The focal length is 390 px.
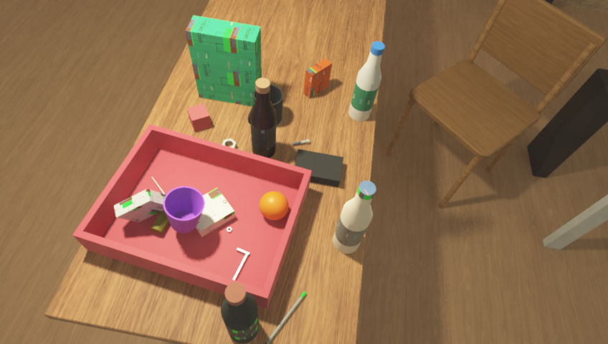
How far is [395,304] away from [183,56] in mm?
1270

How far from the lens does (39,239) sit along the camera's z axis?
1.692 meters

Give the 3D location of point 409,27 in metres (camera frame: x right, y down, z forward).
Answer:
(0.737, -1.007, 2.724)

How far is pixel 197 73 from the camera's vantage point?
3.303ft

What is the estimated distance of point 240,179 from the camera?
0.942 m

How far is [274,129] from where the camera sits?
0.909m

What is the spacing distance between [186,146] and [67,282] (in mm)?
373

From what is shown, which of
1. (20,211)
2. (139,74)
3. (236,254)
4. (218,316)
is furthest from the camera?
(139,74)

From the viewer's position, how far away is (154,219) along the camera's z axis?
0.868 metres

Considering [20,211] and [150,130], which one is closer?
[150,130]

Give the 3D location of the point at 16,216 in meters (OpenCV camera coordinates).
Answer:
(-1.280, 0.197, 1.743)

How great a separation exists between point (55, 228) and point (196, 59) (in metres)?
1.243

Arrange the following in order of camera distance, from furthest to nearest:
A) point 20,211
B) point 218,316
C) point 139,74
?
point 139,74, point 20,211, point 218,316

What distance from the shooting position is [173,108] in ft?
3.456

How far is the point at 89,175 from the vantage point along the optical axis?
188.3 centimetres

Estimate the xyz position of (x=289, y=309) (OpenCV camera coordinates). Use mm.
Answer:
(-30, 276, 786)

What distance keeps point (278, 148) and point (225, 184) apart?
168 mm

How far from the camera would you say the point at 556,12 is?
1451 mm

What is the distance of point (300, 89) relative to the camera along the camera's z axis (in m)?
1.128

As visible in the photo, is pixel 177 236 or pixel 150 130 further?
pixel 150 130

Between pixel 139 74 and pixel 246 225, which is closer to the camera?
pixel 246 225

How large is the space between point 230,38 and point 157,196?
0.393 metres

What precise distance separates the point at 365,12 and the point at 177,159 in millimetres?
841
